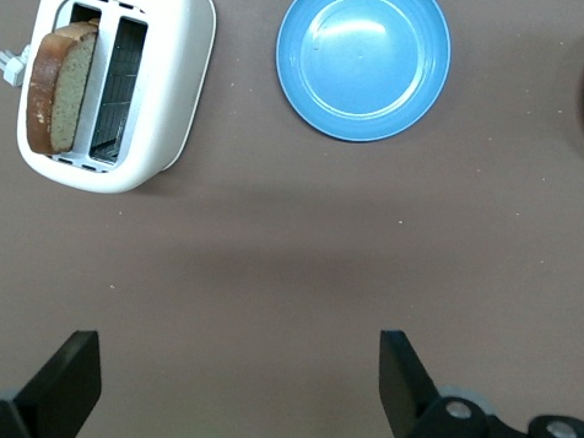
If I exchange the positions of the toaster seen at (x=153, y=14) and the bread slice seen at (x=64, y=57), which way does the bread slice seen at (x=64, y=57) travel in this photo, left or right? right
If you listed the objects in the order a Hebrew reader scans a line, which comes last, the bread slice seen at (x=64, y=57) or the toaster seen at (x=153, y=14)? the bread slice
